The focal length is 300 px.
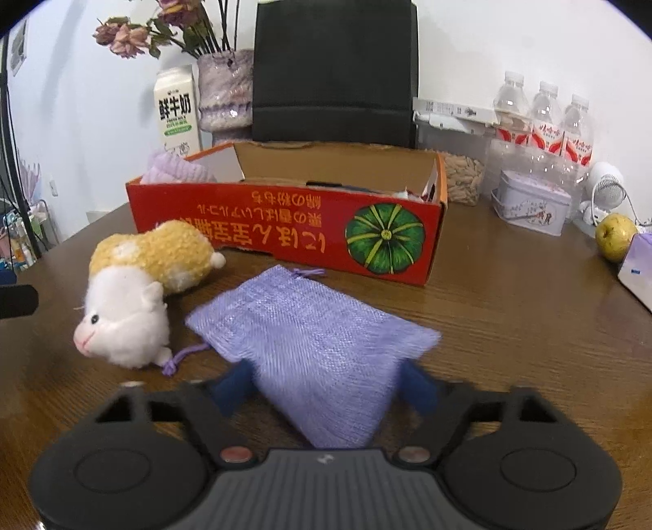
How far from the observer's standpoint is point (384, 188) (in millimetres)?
406

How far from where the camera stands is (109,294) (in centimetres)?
14.4

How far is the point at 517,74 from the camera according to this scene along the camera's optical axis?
0.968 feet

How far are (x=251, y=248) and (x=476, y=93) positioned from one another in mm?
433

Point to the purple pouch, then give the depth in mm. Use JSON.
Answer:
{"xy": [314, 330], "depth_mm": 165}

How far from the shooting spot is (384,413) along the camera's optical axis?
0.132 metres

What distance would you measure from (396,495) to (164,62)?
85.1cm

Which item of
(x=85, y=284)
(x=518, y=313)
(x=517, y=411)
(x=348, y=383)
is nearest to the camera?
(x=517, y=411)

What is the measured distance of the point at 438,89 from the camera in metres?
0.389

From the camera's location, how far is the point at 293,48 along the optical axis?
1.099 ft

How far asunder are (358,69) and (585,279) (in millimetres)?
384

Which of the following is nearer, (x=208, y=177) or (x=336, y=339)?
(x=336, y=339)

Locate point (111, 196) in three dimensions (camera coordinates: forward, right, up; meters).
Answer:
(0.821, -0.754, 0.340)

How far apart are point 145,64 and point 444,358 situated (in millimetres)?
898

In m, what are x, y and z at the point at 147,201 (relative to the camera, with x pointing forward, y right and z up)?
(0.265, -0.187, 0.097)

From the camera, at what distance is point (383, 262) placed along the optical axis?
0.226 metres

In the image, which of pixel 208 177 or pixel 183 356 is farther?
pixel 208 177

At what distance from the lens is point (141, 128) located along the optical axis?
624mm
